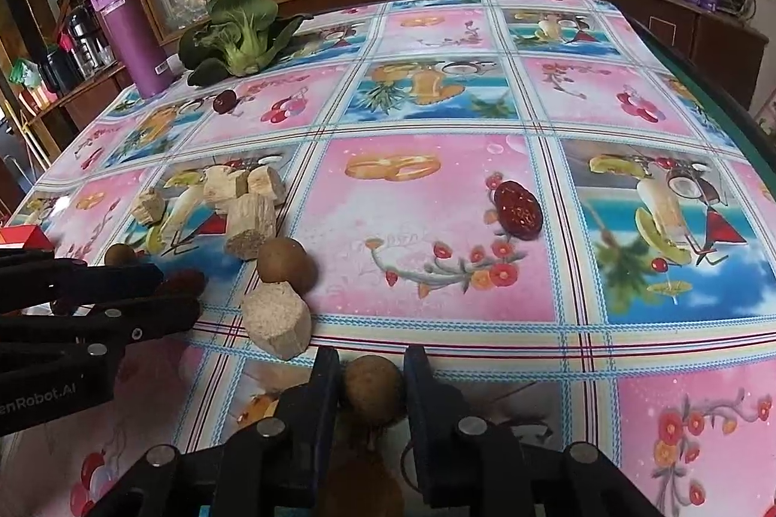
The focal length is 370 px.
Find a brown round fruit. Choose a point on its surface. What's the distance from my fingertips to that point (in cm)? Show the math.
Where the fingertips would meet: pixel (373, 362), depth ~ 12.9 cm
Brown round fruit: pixel (283, 259), depth ~ 14.7 cm
Forward = object depth - fingertip depth = 14.7 - 12.9 = 1.8 cm
Right of the fingertips ~ -3.6 cm
Down from the fingertips ~ -3.7 cm
Total distance = sqrt(forward**2 + right**2 + down**2) = sqrt(1.8**2 + (-3.6)**2 + (-3.7)**2) = 5.5 cm
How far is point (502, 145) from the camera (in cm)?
19.9
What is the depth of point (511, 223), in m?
0.15
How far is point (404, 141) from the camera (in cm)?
21.8
